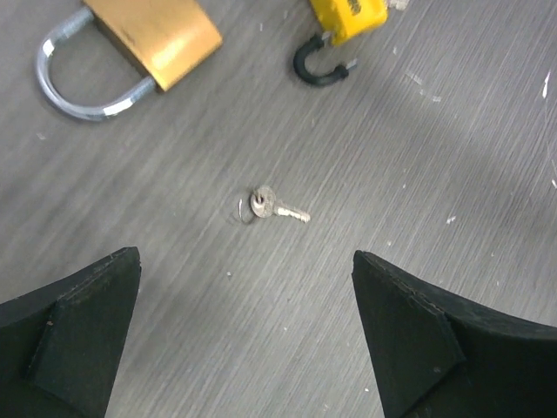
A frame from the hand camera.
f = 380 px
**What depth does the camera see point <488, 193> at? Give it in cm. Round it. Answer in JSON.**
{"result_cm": 32}

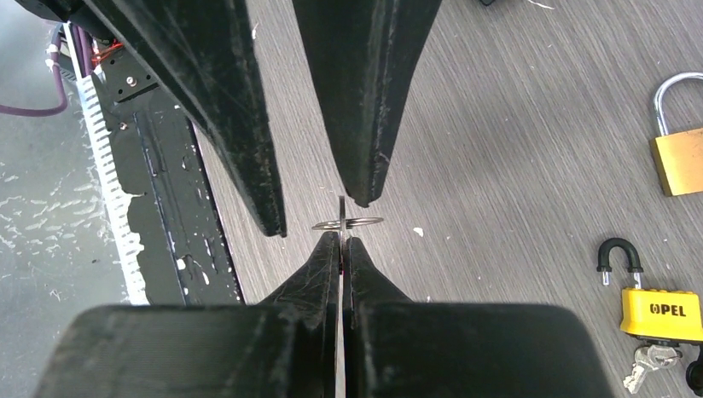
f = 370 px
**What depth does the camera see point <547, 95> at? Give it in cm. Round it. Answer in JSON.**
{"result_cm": 34}

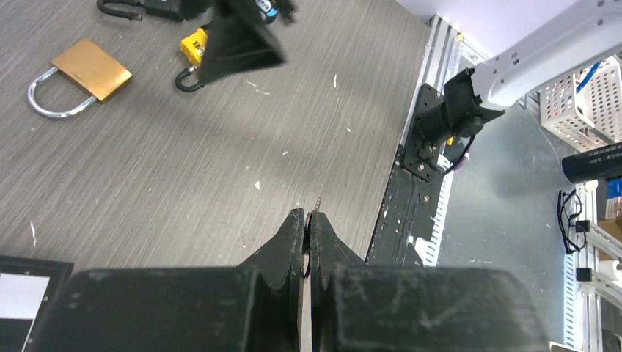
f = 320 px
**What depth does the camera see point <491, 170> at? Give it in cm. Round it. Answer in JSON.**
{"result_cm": 65}

